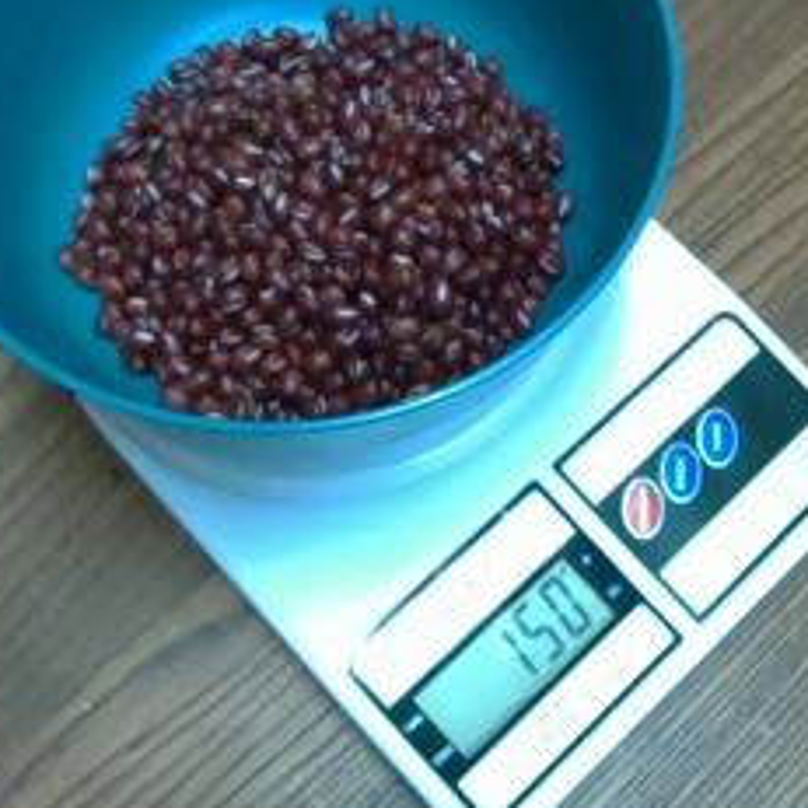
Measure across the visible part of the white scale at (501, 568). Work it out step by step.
True size ≈ 15.1 cm
Opposite edges: (288, 638), (702, 267)
Size in pixels = √((702 − 288)² + (638 − 267)²) = 556 px
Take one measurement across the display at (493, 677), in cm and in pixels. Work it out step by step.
True size ≈ 5.3 cm
Opposite edges: (439, 729), (591, 585)
Size in pixels = √((591 − 439)² + (729 − 585)²) = 209 px
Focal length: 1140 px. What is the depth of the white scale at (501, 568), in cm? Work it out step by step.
Distance = focal length × true size / size in pixels = 1140 × 15.1 / 556 = 31.0 cm
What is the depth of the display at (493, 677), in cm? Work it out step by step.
Distance = focal length × true size / size in pixels = 1140 × 5.3 / 209 = 28.9 cm
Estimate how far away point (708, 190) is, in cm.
35.3
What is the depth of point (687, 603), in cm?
29.5
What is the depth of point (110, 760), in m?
0.289
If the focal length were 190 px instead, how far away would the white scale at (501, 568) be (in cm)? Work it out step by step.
Distance = focal length × true size / size in pixels = 190 × 15.1 / 556 = 5.2 cm
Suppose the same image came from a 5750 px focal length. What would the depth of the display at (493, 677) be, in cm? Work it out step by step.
Distance = focal length × true size / size in pixels = 5750 × 5.3 / 209 = 145.8 cm
